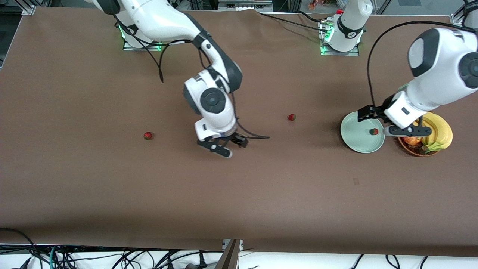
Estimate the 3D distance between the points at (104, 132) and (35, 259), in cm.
55.4
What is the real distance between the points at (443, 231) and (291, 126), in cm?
73.4
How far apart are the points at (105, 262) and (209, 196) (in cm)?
47.0
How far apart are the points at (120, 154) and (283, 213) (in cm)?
74.9
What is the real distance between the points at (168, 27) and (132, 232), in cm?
79.1
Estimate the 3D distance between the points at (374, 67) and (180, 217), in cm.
116.1
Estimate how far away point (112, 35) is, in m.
1.28
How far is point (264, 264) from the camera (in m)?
0.94
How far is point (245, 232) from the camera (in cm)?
97.6
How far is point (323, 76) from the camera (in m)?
1.20
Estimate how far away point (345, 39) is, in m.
1.18
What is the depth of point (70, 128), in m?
1.12
